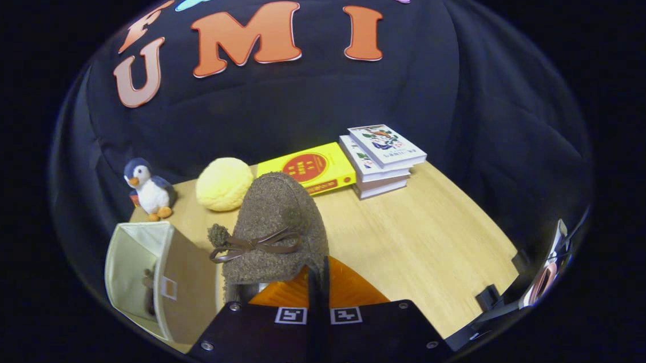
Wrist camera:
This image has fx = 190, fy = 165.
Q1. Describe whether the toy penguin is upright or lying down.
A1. Upright

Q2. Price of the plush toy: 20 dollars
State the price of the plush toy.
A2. The plush toy costs 20 dollars.

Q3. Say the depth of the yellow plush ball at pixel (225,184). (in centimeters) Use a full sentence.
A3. The estimated depth of the yellow plush ball at pixel (225,184) from the camera is 42 centimetres.

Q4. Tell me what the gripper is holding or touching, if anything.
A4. The gripper seems to be holding a brown, fuzzy slipper-like item with a bow.

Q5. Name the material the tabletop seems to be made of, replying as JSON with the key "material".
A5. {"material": "wood"}

